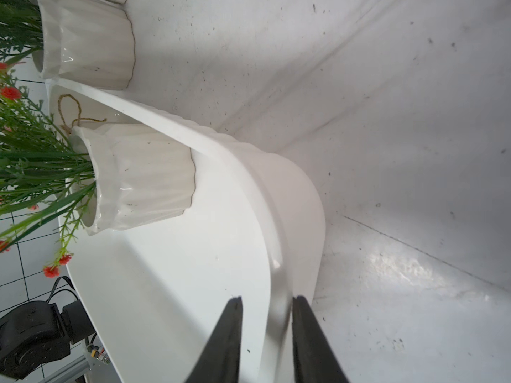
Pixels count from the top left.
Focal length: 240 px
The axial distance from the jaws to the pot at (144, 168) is 4.4 inches.
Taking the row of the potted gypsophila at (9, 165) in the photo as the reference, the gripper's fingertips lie below it.
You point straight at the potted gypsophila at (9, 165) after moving 7.1 inches left and 0.7 inches up.
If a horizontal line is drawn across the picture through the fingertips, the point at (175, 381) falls below it.
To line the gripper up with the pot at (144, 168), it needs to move 4.0 inches left.
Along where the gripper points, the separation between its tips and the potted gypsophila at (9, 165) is 3.4 inches.
